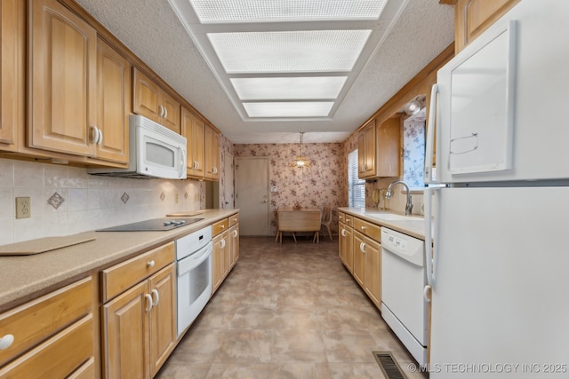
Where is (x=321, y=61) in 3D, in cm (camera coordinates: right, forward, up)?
(31, 197, 109)

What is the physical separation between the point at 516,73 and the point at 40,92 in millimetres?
1847

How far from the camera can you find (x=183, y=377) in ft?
4.70

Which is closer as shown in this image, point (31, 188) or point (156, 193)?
point (31, 188)

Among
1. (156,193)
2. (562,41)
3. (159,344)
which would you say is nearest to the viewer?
(562,41)

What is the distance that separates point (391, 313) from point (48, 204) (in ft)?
8.00

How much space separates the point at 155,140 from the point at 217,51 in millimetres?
872

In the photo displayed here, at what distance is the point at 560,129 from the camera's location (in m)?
0.59

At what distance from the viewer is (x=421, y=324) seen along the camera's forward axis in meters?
1.42

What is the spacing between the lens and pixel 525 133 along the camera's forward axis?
68 cm

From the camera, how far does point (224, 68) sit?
205cm

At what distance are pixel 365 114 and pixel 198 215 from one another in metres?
2.61

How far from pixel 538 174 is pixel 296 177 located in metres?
5.32

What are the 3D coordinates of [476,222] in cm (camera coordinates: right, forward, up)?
(69, 83, -12)

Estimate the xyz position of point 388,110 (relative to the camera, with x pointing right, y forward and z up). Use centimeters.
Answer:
(126, 283, 97)

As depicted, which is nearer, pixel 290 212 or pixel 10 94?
pixel 10 94

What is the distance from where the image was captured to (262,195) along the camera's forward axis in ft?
19.4

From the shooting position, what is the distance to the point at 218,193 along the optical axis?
178 inches

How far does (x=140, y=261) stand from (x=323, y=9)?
1.79 m

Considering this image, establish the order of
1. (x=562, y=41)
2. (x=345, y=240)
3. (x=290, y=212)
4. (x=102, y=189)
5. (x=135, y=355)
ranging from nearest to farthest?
(x=562, y=41) < (x=135, y=355) < (x=102, y=189) < (x=345, y=240) < (x=290, y=212)

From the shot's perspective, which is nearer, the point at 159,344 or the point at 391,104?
the point at 159,344

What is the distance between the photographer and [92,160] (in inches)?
53.4

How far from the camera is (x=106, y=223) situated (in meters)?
1.78
